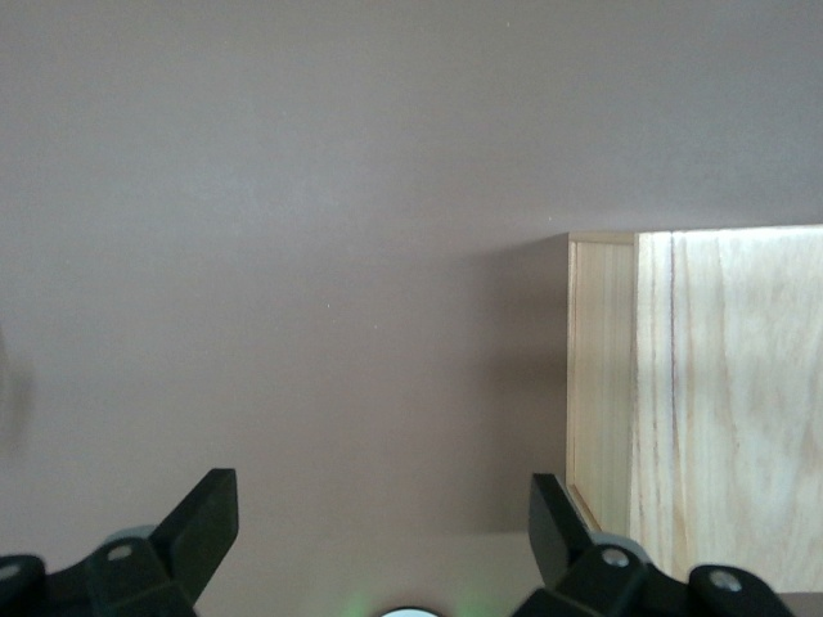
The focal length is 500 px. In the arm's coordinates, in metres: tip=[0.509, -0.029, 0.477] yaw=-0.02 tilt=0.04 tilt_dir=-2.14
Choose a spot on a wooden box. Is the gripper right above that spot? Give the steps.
Wooden box: pixel (696, 462)
Going straight down, the gripper lands at: (416, 315)
Error right in the picture ≈ 0.256 m
Error up in the picture ≈ -0.110 m
Picture right, in the arm's axes = (cos(yaw), sin(yaw)) = (cos(-0.02), sin(-0.02)) = (1.000, -0.020)
Picture up, in the arm's axes = (-sin(yaw), cos(yaw)) = (0.020, 1.000)
Move = error right × picture right + error up × picture up = 0.256 × (1.000, -0.020) + (-0.110) × (0.020, 1.000) = (0.254, -0.115) m
New position = tip + move = (0.509, -0.029) + (0.254, -0.115) = (0.763, -0.144) m
Length of the move = √(0.254² + (-0.115)²) = 0.279 m
Lined up (within 0.02 m)? 0.279 ≥ 0.02, so no
